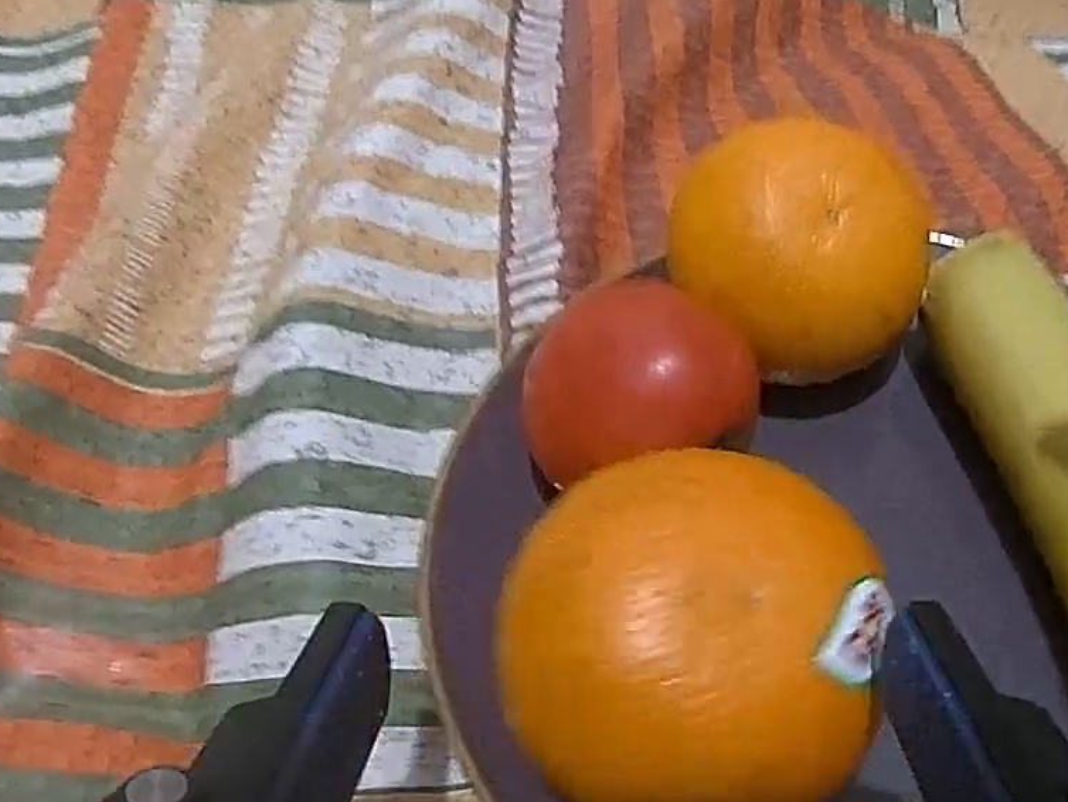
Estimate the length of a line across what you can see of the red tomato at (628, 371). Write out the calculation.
Actual size ≈ 4.7 cm
Edges: (520, 401), (746, 339)
Size in pixels = √((746 − 520)² + (401 − 339)²) = 234 px
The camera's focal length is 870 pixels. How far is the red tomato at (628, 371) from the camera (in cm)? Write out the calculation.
Depth = focal length × actual size ÷ size in pixels = 870 × 4.7 ÷ 234 = 17.5 cm
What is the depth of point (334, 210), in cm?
22.1
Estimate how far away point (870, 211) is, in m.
0.190
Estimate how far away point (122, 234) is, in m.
0.220
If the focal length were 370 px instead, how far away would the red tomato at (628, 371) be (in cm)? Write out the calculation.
Depth = focal length × actual size ÷ size in pixels = 370 × 4.7 ÷ 234 = 7.4 cm
